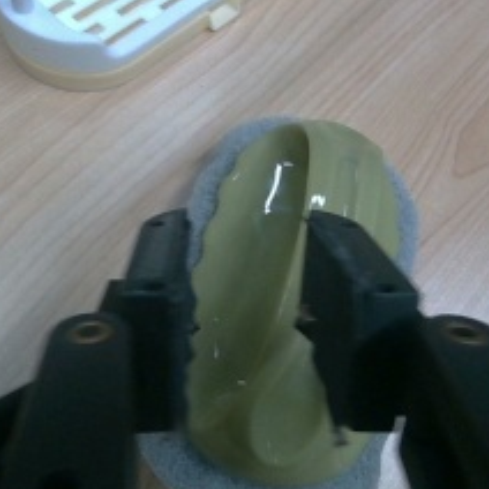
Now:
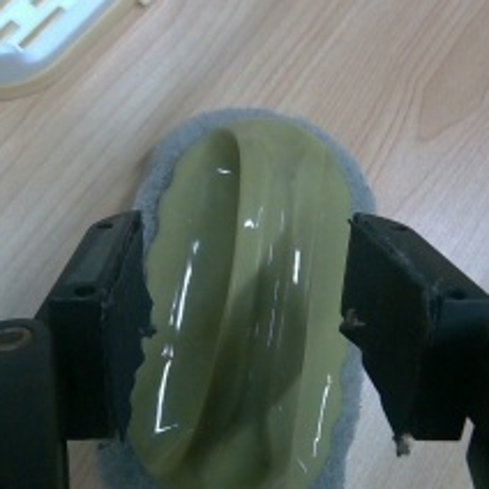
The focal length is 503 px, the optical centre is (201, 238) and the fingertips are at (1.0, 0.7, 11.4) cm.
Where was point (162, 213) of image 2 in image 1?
[224, 192]
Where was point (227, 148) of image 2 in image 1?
[292, 142]
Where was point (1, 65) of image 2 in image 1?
[87, 54]
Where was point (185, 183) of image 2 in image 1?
[246, 173]
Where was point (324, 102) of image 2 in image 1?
[369, 131]
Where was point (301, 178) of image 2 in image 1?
[362, 178]
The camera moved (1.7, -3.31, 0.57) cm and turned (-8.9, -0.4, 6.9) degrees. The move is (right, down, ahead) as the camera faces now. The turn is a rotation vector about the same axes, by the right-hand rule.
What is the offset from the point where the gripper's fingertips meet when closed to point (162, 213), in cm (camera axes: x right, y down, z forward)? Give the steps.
Same point in image 1: (224, 192)
Lens distortion: small
With the camera's turn undone = (224, 192) rotated by (8.9, 0.4, -6.9) degrees = (218, 109)
Shift in y = 109 − 213 = -104 px
Pixels from centre = 109 − 238 = -129 px
Depth = (focal length × move down − pixels from centre × move ahead) / shift = (503 × (-3.31) − (-129) × 0.57) / (-104) = (-1664.93 − (-73.53)) / (-104) = -1591.4 / (-104) = 15.3 cm
Right of the camera = (x − centre x) × depth / focal length = (162 − 201) × 15.3 / 503 = -1.2 cm
Down from the camera = (y − centre y) × depth / focal length = (213 − 238) × 15.3 / 503 = -0.8 cm
Offset = (right, down, depth) − fingertips = (-1.2, -0.8, 15.3) − (1.0, 0.7, 11.4) = (-2.2, -1.5, 3.9) cm
Between the fingers? no
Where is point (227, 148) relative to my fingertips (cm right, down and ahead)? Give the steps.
Same point in image 1: (292, 142)
Lens distortion: small
With the camera's turn undone = (292, 142) rotated by (8.9, 0.4, -6.9) degrees = (282, 47)
Shift in y = 47 − 148 = -101 px
Pixels from centre = 47 − 238 = -191 px
Depth = (focal length × move down − pixels from centre × move ahead) / shift = (503 × (-3.31) − (-191) × 0.57) / (-101) = (-1664.93 − (-108.87)) / (-101) = -1556.06 / (-101) = 15.4 cm
Right of the camera = (x − centre x) × depth / focal length = (227 − 201) × 15.4 / 503 = 0.8 cm
Down from the camera = (y − centre y) × depth / focal length = (148 − 238) × 15.4 / 503 = -2.8 cm
Offset = (right, down, depth) − fingertips = (0.8, -2.8, 15.4) − (1.0, 0.7, 11.4) = (-0.2, -3.5, 4.0) cm
Between the fingers? no
